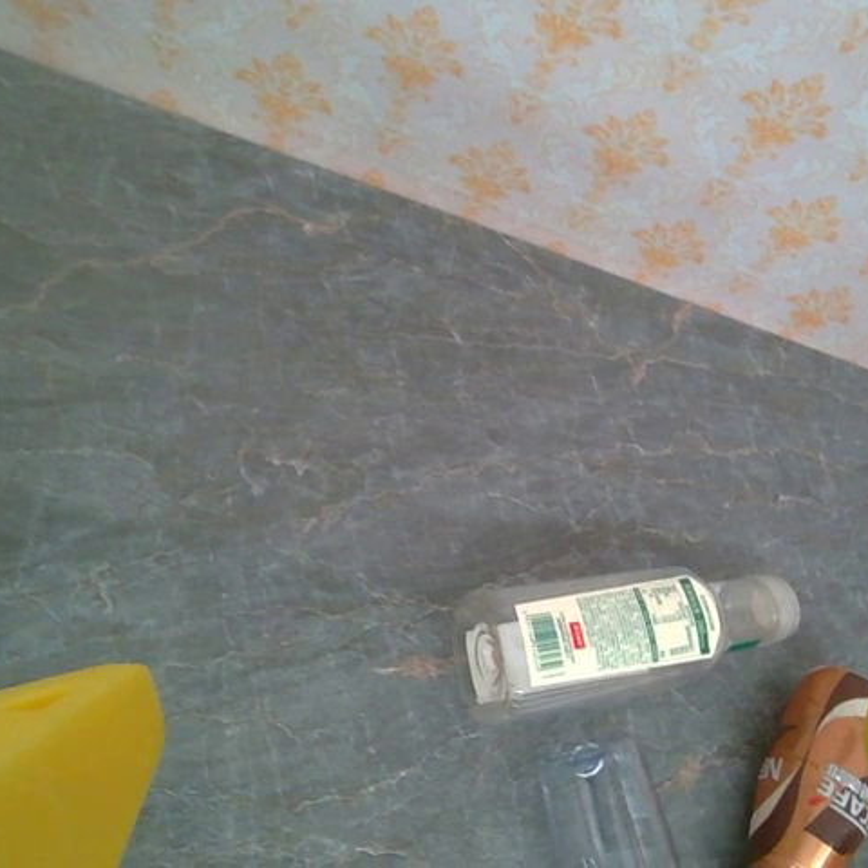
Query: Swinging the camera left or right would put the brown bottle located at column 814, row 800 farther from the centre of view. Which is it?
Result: left
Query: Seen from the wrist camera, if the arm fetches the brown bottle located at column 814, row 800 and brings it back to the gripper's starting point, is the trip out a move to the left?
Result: no
